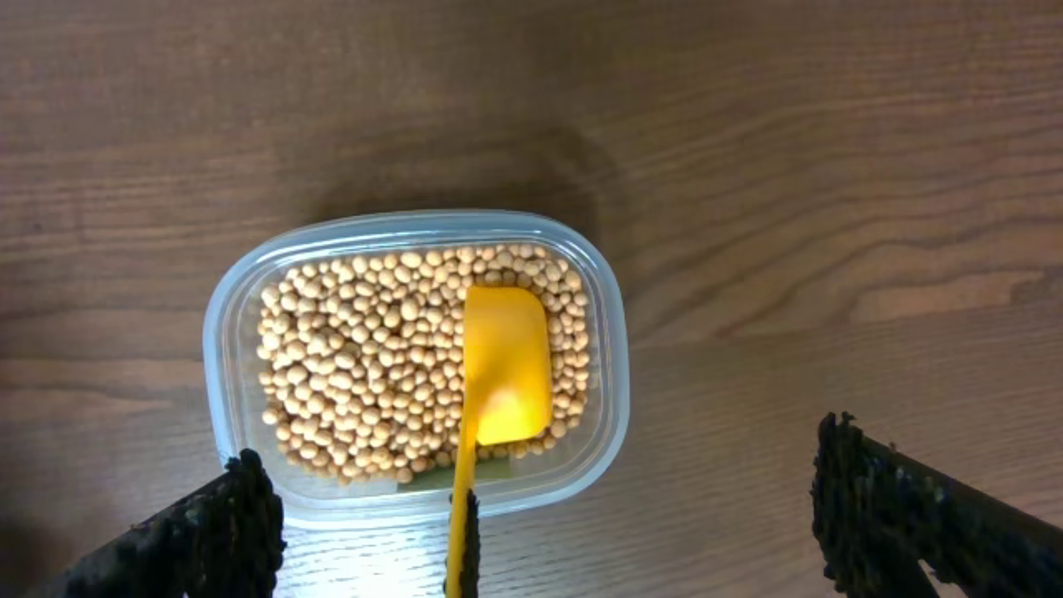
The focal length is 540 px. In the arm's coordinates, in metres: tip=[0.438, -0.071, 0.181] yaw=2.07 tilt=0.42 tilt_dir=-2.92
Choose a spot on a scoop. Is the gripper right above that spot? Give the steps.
Scoop: pixel (507, 412)
Where the gripper would land: (490, 380)
Error right in the picture ≈ 0.006 m
Error up in the picture ≈ -0.012 m
Picture right, in the arm's axes = (cos(yaw), sin(yaw)) = (cos(2.07), sin(2.07)) = (-0.479, 0.878)
Picture up, in the arm's axes = (-sin(yaw), cos(yaw)) = (-0.878, -0.479)
Move = error right × picture right + error up × picture up = 0.006 × (-0.479, 0.878) + (-0.012) × (-0.878, -0.479) = (0.008, 0.011) m
Target = tip + move = (0.438, -0.071) + (0.008, 0.011) = (0.446, -0.060) m
Distance to move = √(0.008² + 0.011²) = 0.014 m
Lined up (within 0.02 m)? 0.014 < 0.02, so yes
